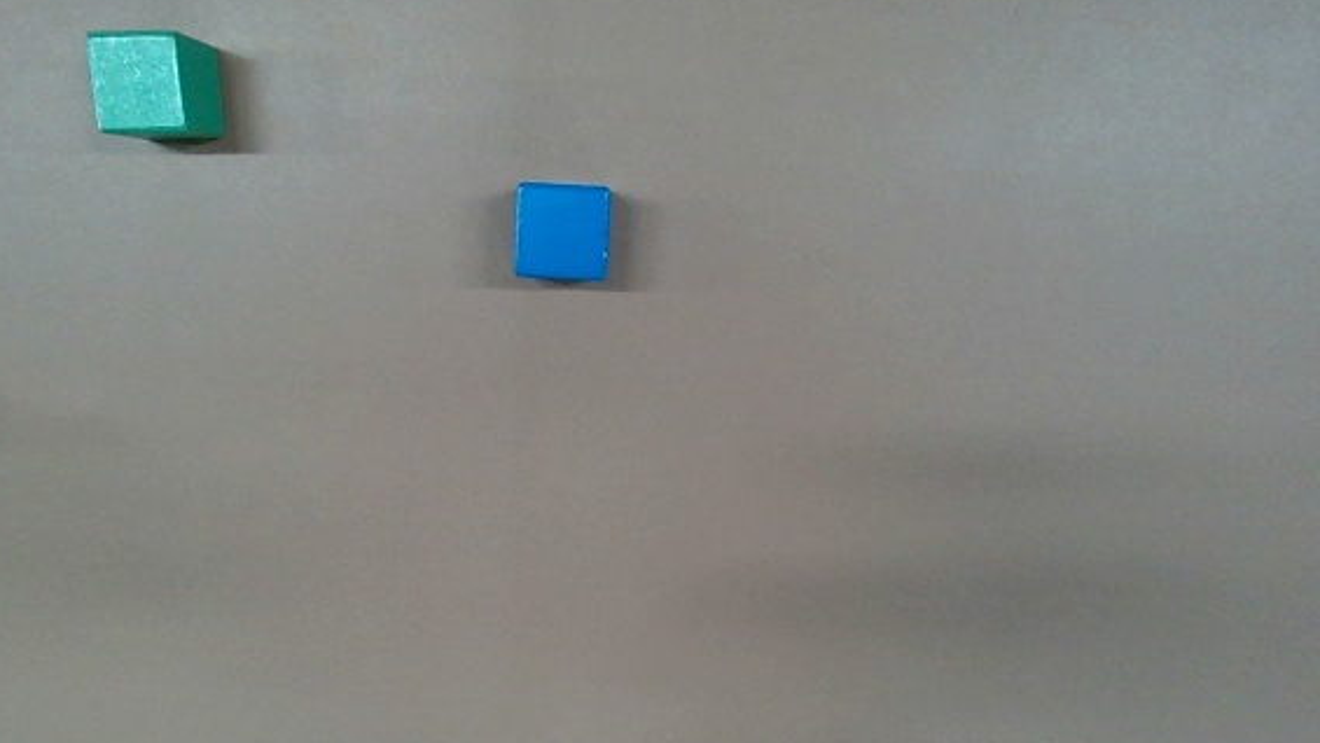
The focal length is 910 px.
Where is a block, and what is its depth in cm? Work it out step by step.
Pixel: (155, 78)
Endpoints: (156, 31), (156, 139)
Span in the image = 139 - 31 = 108 px
Actual span ≈ 5.3 cm
Depth = focal length · actual span / span in the image = 910 · 5.3 / 108 = 44.7 cm
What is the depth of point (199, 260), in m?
0.54
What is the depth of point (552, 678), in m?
0.61
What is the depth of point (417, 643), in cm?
60.3
